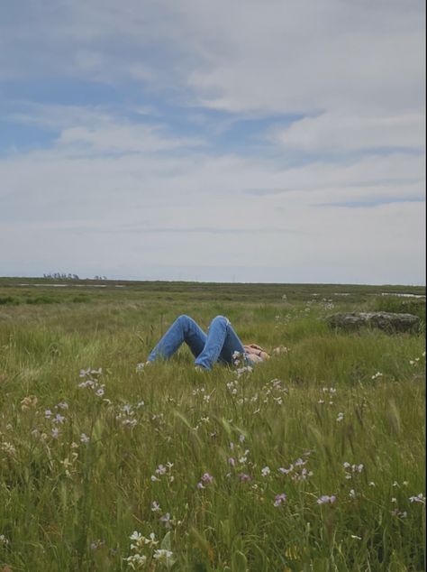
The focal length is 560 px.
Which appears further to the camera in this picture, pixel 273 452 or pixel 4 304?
pixel 4 304

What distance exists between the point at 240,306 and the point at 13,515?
21.3 meters

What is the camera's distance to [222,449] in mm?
2559

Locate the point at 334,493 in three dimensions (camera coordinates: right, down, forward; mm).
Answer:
(510, 874, 2379)

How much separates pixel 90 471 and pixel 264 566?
2.90ft

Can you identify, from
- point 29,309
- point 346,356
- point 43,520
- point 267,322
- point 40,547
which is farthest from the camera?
point 29,309

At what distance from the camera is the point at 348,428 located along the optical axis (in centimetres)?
205

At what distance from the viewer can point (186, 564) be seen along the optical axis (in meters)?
1.83

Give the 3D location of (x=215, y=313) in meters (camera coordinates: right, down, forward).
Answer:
(0.09, 1.05, 21.53)

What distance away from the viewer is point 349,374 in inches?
230

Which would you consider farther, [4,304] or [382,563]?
[4,304]

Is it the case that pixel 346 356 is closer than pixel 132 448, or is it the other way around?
pixel 132 448

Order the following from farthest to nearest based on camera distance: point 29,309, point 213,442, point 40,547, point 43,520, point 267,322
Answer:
1. point 29,309
2. point 267,322
3. point 213,442
4. point 43,520
5. point 40,547

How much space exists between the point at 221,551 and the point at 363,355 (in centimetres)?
476

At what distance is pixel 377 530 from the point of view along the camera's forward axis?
229cm

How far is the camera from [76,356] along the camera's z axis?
6.74m

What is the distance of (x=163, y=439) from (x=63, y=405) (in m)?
0.58

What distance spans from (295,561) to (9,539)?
1.26m

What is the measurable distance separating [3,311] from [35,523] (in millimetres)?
26356

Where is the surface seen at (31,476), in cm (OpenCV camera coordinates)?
(-84, 88, 260)

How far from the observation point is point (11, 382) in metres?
5.21

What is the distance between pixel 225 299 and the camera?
196 ft

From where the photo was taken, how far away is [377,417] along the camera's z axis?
333cm
